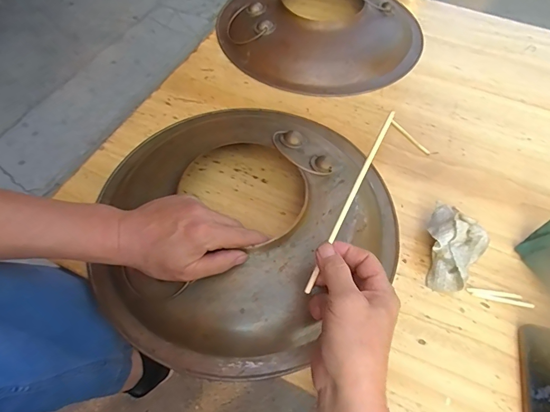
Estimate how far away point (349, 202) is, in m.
0.340
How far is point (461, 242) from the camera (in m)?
0.395
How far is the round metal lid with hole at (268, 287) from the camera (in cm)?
44.5
